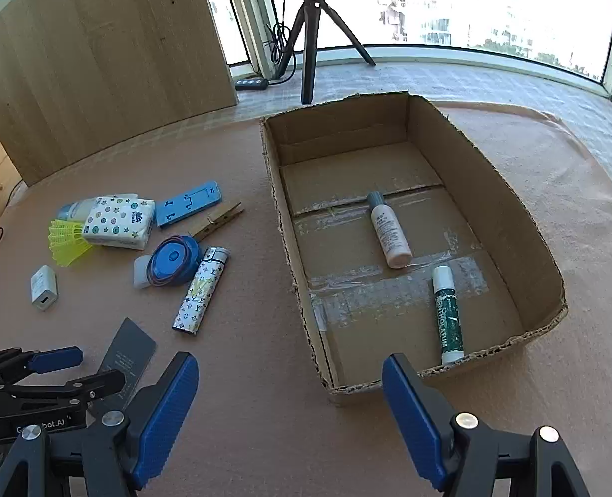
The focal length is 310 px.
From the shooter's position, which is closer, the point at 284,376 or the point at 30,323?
the point at 284,376

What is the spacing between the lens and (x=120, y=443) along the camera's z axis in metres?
0.057

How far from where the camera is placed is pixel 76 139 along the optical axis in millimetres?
447

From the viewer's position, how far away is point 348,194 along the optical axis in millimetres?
284

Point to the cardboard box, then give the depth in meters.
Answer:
(531, 230), 0.173 meters

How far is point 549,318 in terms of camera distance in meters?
0.151

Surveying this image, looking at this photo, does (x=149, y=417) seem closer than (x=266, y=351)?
Yes

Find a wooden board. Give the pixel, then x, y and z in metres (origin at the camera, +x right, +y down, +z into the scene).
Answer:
(98, 55), at (-0.330, -0.330, 0.346)

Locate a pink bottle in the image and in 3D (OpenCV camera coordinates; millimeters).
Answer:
[389,237], at (64, -9, 234)

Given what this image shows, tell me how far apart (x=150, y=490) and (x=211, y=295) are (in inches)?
6.74

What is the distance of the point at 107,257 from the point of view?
297mm

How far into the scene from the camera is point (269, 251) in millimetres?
265

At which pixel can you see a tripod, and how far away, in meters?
[311,25], 0.356 meters

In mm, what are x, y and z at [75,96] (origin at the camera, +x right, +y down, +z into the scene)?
(-401, -286, 385)

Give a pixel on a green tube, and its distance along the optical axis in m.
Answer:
(448,314), 0.187 m

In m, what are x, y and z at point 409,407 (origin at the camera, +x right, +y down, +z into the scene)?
(0.032, 0.047, 0.081)

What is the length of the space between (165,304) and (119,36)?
43.2cm

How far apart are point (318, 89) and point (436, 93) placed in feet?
0.601

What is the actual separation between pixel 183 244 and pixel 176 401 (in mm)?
203

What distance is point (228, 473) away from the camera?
16.2cm

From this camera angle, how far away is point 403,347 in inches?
7.75

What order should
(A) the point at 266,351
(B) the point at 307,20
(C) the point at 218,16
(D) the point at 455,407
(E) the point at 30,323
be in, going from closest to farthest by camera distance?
(D) the point at 455,407
(A) the point at 266,351
(E) the point at 30,323
(B) the point at 307,20
(C) the point at 218,16
